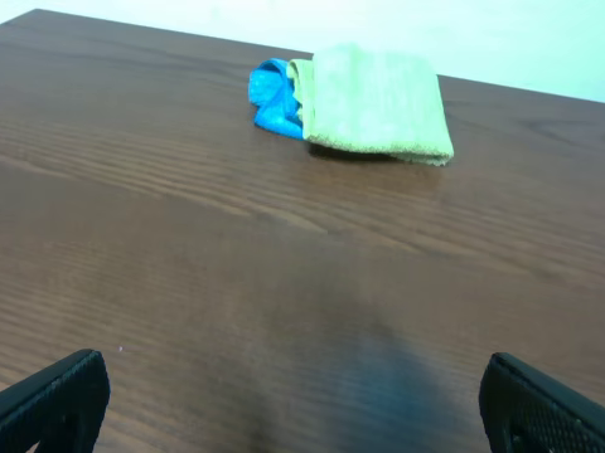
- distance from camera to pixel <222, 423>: 8.5 in.
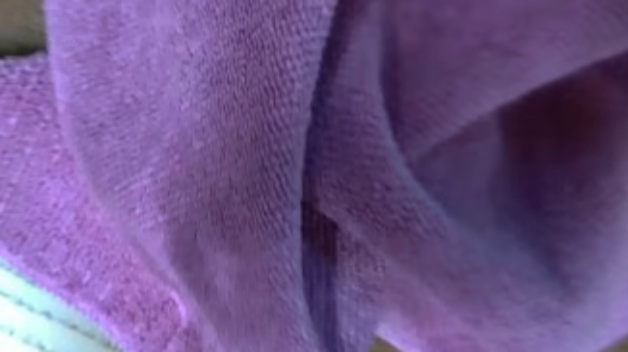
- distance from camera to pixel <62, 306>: 7.7 in.
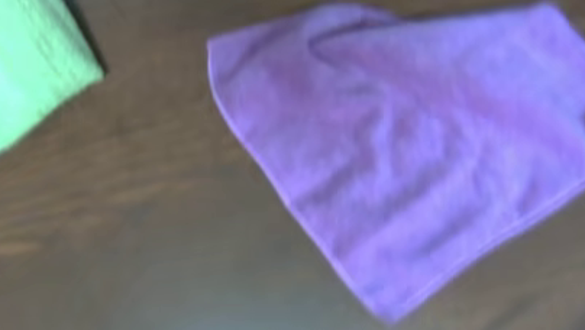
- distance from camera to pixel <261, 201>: 15.5 in.
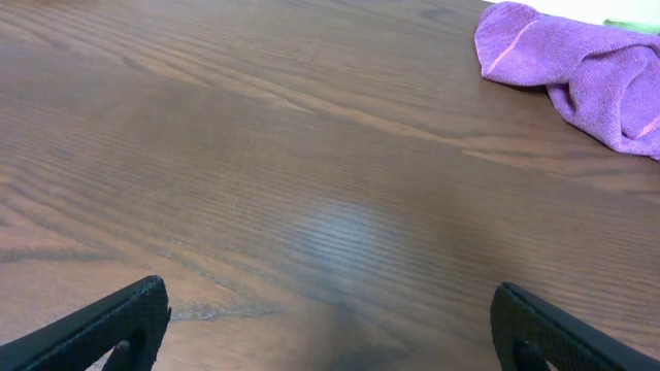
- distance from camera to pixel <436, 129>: 12.5 in.
